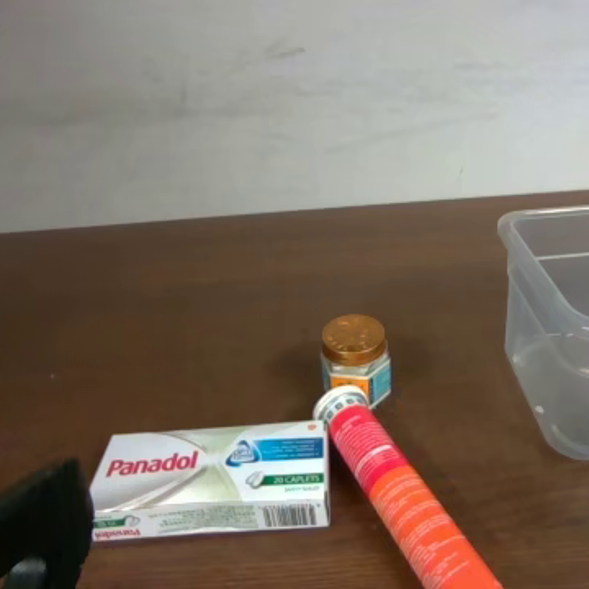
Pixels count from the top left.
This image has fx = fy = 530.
Operator: I'm aiming for the box near x=224, y=480: left or right from here?
Robot: Left, that's it.
Operator: What is the separation between the fingertips and the jar?
Robot: roughly 8.7 in
Operator: Compute the distance along the gripper's forward axis from the finger tips to the box near x=224, y=480.
Robot: Around 5.0 in forward.
